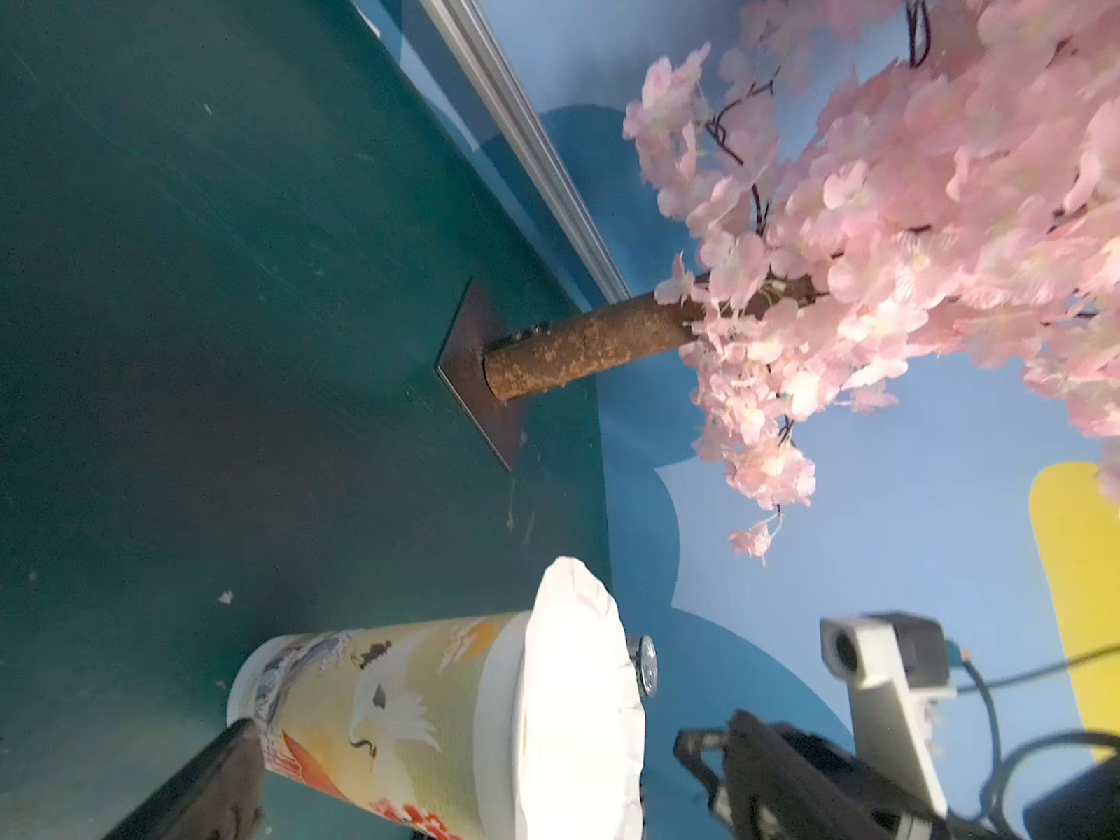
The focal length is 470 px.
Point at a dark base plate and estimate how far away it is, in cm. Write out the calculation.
Location: (477, 327)
Endpoints: (459, 307), (501, 461)
Span in pixels = √((501 − 459)² + (461 − 307)²) = 160 px
True span ≈ 14.7 cm
Distance = focal length × true span ÷ span in pixels = 470 × 14.7 ÷ 160 = 43.2 cm
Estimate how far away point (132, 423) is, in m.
0.21
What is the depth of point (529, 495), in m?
0.52
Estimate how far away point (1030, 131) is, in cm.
21.8
